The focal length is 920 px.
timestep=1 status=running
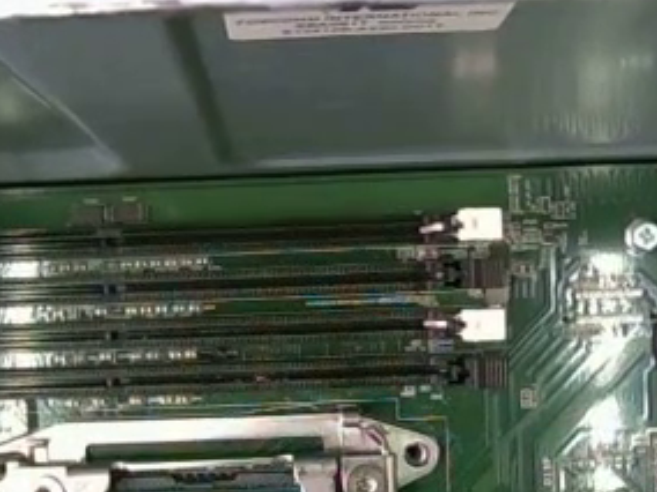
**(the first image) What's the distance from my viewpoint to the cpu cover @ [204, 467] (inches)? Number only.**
7.8

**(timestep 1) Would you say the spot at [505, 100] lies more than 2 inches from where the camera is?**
yep

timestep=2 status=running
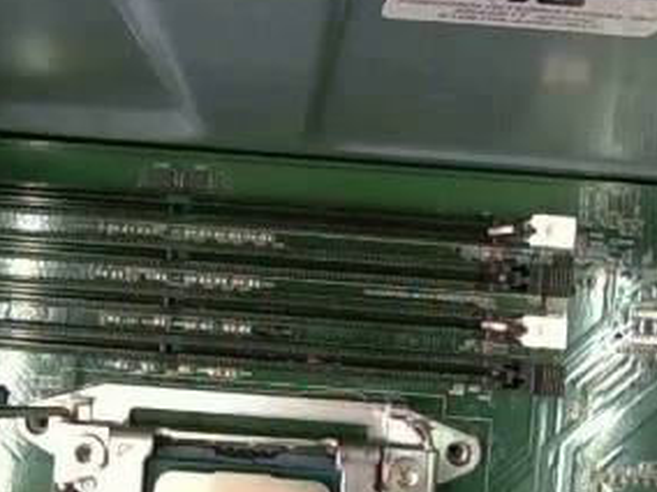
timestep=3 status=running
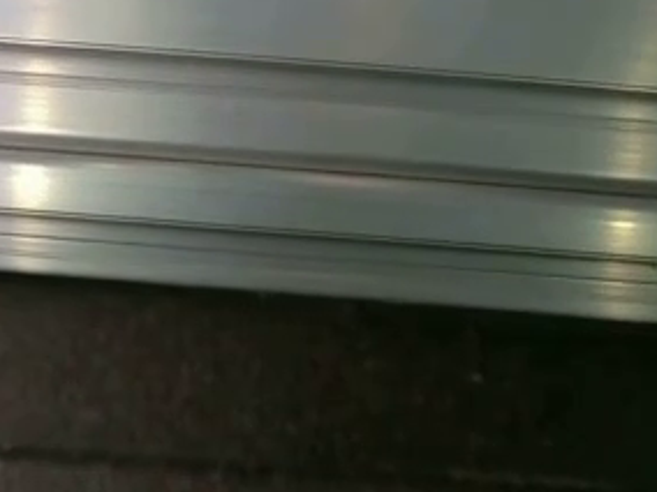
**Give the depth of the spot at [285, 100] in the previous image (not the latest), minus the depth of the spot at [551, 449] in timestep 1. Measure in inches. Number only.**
-2.2

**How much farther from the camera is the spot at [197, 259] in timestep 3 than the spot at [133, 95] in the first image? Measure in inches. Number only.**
3.3

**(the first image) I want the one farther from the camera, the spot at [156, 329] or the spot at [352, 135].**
spot at [156, 329]

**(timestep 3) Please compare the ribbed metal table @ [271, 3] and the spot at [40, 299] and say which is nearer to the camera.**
spot at [40, 299]

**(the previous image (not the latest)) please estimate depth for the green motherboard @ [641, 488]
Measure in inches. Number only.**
8.1

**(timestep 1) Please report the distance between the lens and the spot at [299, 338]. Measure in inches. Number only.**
7.9

